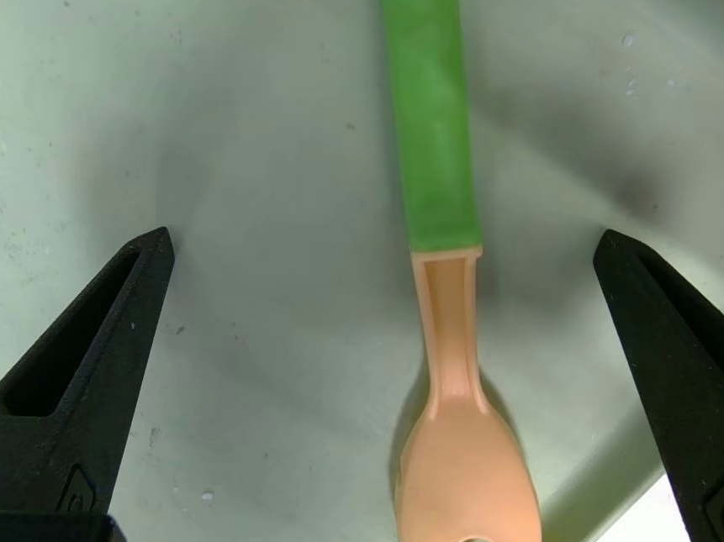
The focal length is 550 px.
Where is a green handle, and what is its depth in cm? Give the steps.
Position in the image: (420, 8)
Opposite edges: (395, 113), (467, 106)
Span in pixels = sqrt((467 - 395)^2 + (113 - 106)^2) = 72 px
Real span ≈ 1.4 cm
Distance = focal length * real span / span in pixels = 550 * 1.4 / 72 = 10.7 cm
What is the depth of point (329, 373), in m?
0.133
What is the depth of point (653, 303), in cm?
9.1
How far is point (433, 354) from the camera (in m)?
0.124
